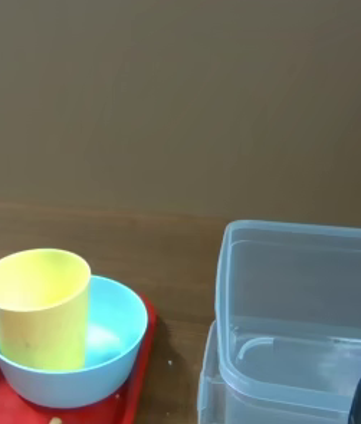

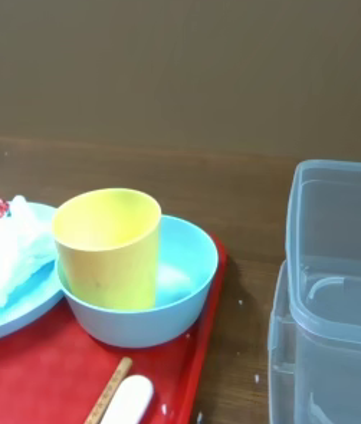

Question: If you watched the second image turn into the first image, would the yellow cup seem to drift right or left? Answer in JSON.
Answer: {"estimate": "left"}

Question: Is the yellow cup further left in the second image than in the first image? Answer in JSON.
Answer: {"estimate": "no"}

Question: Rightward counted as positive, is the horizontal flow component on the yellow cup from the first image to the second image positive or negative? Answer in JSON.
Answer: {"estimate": "positive"}

